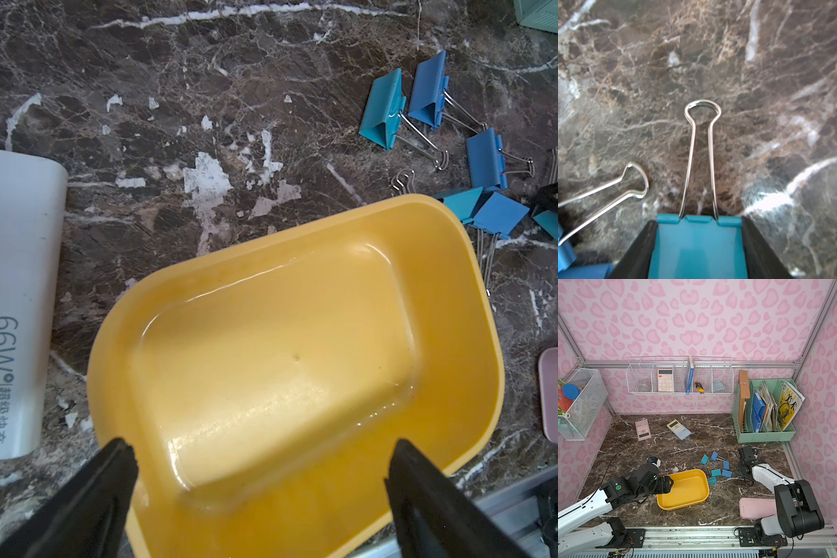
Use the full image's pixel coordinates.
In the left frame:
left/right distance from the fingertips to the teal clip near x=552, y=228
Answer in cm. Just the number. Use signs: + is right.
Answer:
29.8
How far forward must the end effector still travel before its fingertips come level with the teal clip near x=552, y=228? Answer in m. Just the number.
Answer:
0.243
